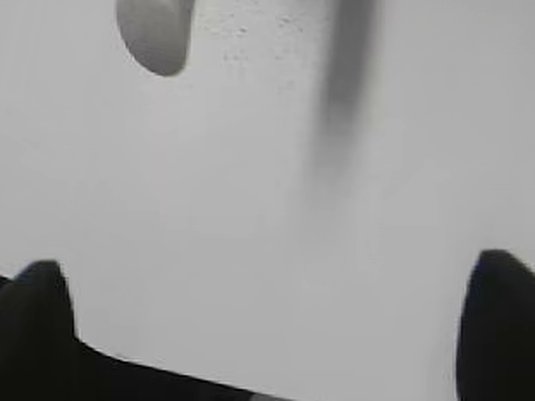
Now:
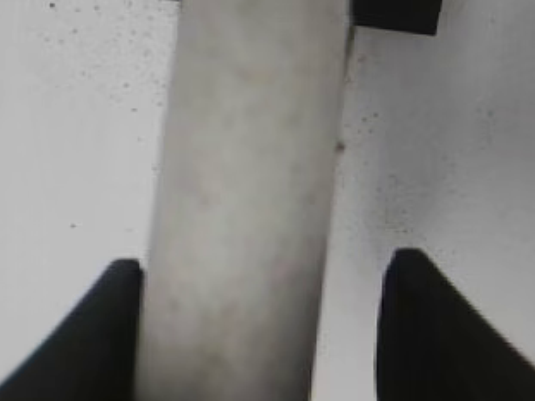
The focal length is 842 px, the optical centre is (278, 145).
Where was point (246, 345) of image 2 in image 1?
out of view
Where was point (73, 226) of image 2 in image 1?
[127, 95]
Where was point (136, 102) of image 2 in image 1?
hidden
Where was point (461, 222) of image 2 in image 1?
[386, 96]
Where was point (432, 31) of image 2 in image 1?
out of view
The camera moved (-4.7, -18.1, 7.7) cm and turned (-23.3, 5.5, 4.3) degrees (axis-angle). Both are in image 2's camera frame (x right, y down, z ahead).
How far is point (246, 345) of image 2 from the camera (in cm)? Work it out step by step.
Match in image 1: out of view, so can't triangulate
Depth by eye ≈ 8.5 cm
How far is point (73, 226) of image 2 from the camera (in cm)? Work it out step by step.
Match in image 1: (127, 95)
Lens distortion: small
Without the rotation = (127, 95) rotated by (23.3, -5.5, -4.3) degrees = (0, -267)
Disparity in y = -267 − 226 = -493 px
Pixels from centre = -267 − 145 = -412 px
Depth = (focal length × move down − pixels from centre × move ahead) / disparity = (842 × (-18.1) − (-412) × 7.7) / (-493) = (-15240.2 − (-3172.4)) / (-493) = -12067.8 / (-493) = 24.5 cm
